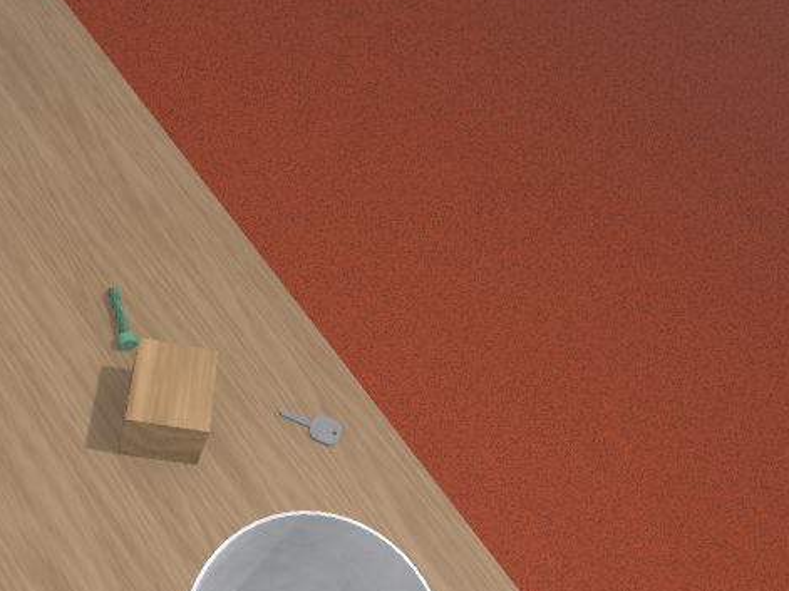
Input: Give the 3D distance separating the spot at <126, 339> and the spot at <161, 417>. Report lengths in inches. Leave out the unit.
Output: 3.8
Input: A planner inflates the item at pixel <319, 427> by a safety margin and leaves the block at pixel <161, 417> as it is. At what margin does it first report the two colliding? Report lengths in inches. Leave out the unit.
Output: 2.3
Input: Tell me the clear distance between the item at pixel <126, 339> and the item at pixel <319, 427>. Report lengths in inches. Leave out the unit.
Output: 4.8
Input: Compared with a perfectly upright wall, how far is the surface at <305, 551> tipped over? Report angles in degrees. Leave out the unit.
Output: 2
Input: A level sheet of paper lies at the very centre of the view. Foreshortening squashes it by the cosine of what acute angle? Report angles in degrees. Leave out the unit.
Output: 45
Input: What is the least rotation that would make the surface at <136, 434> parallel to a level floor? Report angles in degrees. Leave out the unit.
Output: 90
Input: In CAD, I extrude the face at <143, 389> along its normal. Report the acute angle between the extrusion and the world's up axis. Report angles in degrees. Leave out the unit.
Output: 0
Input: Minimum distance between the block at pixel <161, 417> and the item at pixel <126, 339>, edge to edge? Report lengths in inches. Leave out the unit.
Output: 0.8
